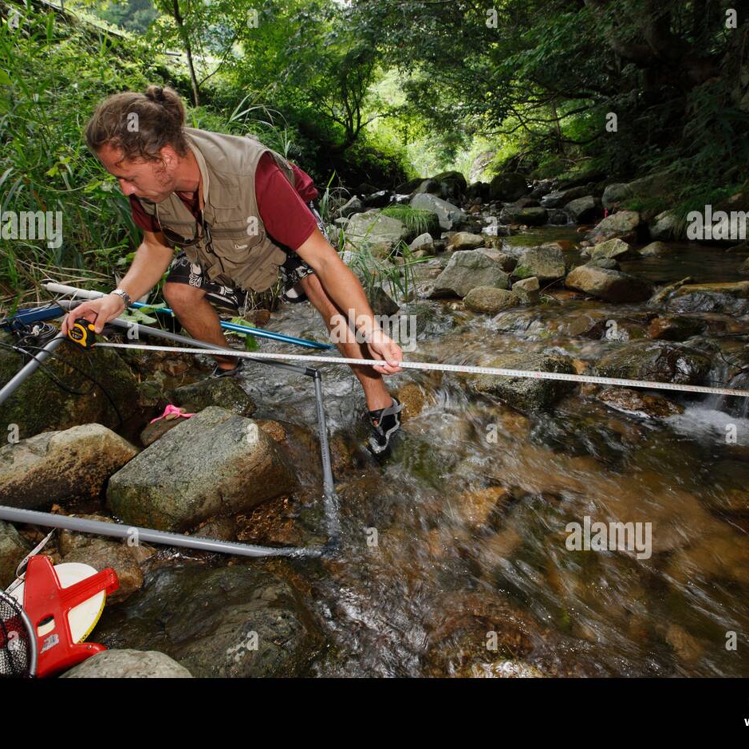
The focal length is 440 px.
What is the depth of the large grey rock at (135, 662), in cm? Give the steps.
Opposite edges: (61, 675), (192, 675)
Real span ~ 39.0 cm
Span in the image = 192 - 61 = 131 px
Distance from the camera = focal length * real span / span in the image = 440 * 39.0 / 131 = 131.0 cm
